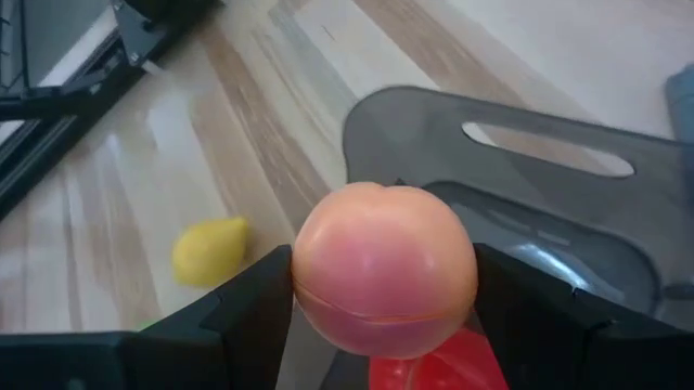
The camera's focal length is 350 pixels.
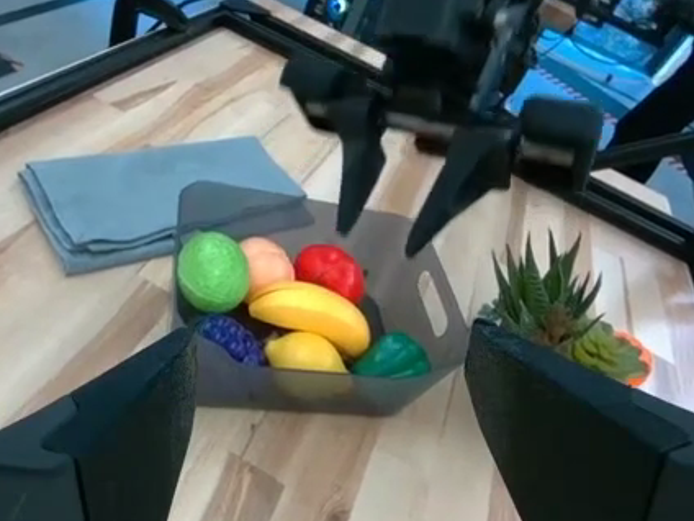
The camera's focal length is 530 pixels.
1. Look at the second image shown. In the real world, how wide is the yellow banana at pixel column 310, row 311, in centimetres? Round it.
3 cm
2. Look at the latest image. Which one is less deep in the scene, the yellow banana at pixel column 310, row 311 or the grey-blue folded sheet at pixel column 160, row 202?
the yellow banana
